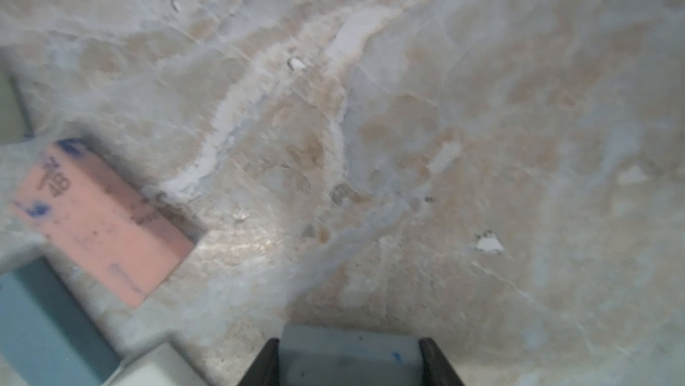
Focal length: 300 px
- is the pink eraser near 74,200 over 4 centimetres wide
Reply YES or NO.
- NO
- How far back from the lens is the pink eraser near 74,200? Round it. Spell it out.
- eight centimetres
